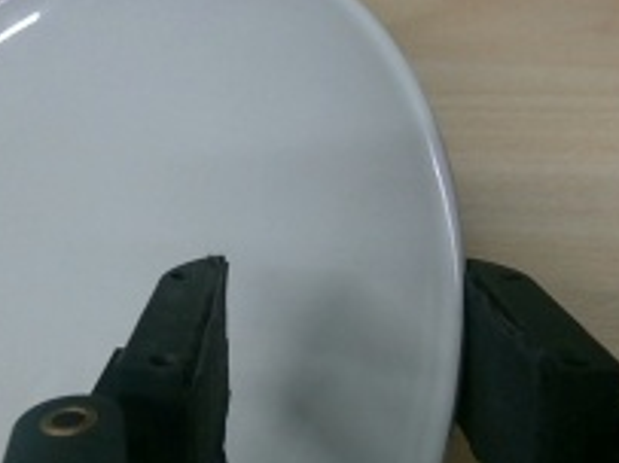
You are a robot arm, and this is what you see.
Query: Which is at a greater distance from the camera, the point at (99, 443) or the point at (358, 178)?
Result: The point at (358, 178).
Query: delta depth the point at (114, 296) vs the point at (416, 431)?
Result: About 70 millimeters.
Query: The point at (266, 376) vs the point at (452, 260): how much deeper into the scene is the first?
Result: About 24 millimeters.
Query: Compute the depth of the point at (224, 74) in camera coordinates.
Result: About 153 millimeters.
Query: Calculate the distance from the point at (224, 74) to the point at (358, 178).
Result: About 57 millimeters.
